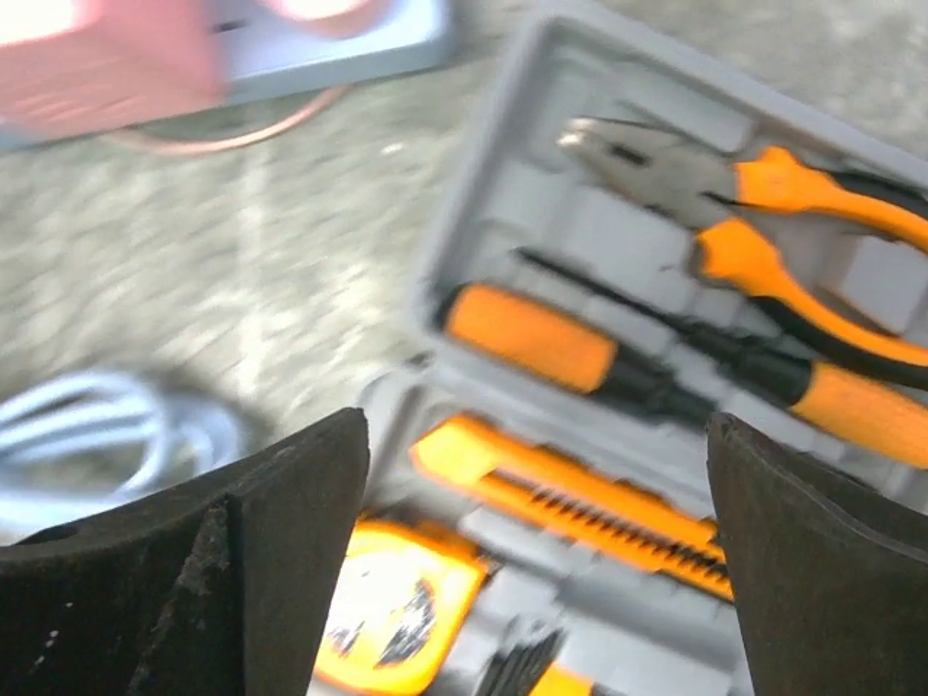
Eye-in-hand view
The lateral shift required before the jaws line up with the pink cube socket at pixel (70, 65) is 4.3 inches to the left.
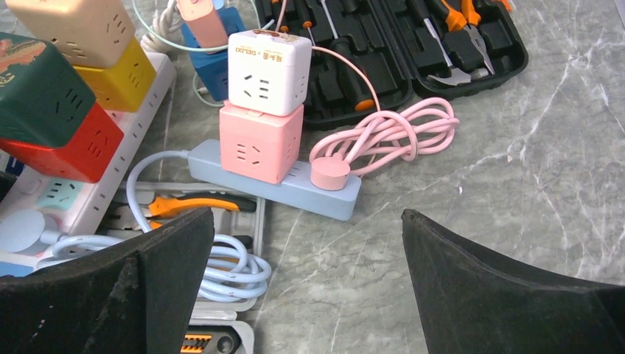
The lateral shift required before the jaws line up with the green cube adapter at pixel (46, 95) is 7.2 inches to the left.
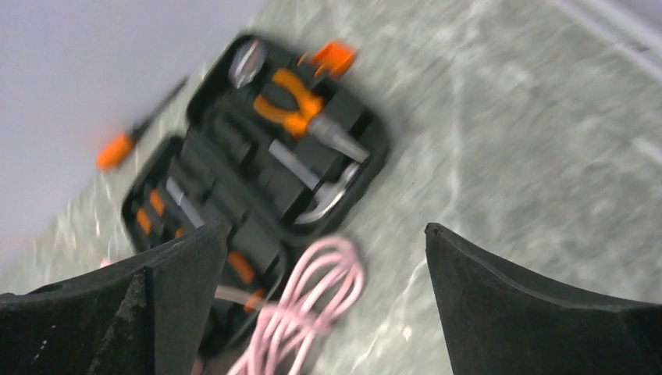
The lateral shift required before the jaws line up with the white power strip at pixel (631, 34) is 9.0 inches to the right.
